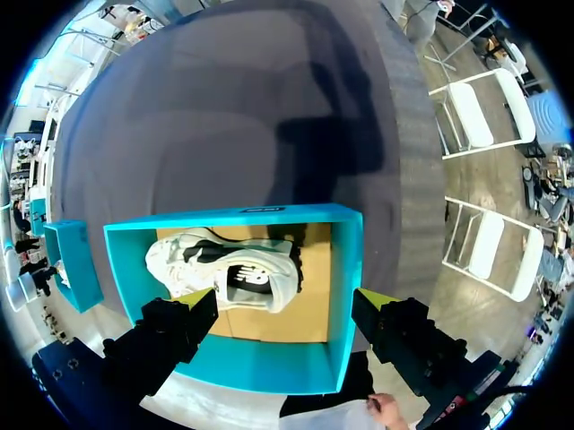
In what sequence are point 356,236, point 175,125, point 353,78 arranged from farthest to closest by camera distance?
point 175,125
point 353,78
point 356,236

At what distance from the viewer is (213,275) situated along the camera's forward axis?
231 mm

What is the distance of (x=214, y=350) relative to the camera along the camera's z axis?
312 mm

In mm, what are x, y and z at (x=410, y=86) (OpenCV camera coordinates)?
(265, -283, 261)

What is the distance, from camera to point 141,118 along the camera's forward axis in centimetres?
31.2

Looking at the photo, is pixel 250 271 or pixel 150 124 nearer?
pixel 250 271

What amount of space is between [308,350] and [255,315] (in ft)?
0.442

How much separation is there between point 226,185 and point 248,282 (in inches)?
6.63

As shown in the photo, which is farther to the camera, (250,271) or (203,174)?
(203,174)

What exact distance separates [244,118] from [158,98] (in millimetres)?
251

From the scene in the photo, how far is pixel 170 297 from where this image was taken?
0.358 m

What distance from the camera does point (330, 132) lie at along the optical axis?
0.293m

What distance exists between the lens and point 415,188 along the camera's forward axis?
292mm

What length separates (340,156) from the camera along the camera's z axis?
0.297m

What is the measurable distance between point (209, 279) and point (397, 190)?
337mm

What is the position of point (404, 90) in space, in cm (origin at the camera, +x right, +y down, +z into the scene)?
(24.7, -26.8, 26.5)

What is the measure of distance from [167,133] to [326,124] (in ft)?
1.052

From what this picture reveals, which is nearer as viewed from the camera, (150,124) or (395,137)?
(395,137)

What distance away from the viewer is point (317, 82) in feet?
0.920

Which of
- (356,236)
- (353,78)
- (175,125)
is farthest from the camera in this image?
(175,125)

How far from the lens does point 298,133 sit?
0.297 meters

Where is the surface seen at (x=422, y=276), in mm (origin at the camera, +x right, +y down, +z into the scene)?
(290, 121, 312)

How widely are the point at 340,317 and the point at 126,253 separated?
0.369 metres
